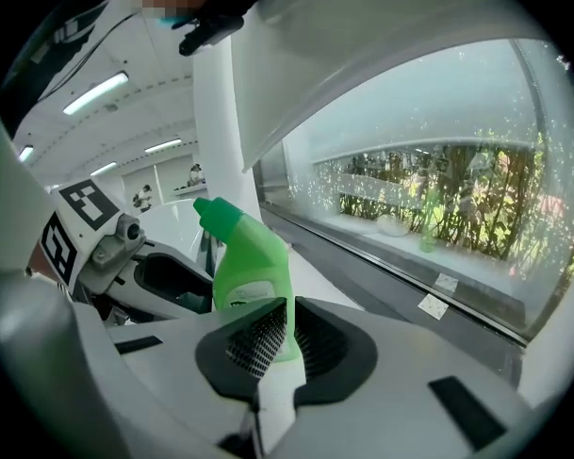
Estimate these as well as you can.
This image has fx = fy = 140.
lens-to-surface at (172, 144) distance - 4.3 metres.
farther from viewpoint the bottle near (252, 271) vs the surface at (369, 306) - The surface at (369, 306).
Euclidean the surface at (369, 306)–the surface at (163, 190) - 7.5 metres.
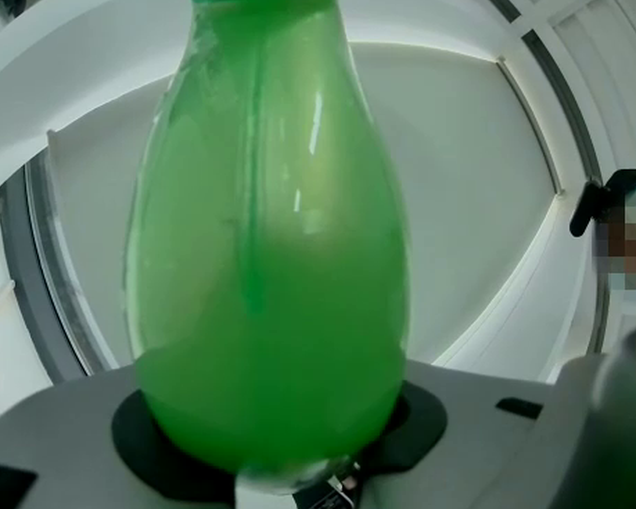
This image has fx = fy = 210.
lens-to-surface at (122, 260) distance - 0.2 metres.
farther from viewpoint the surface at (111, 269) vs the surface at (380, 71) - The surface at (380, 71).
Euclidean the surface at (107, 237)–the surface at (462, 165) - 0.7 metres.
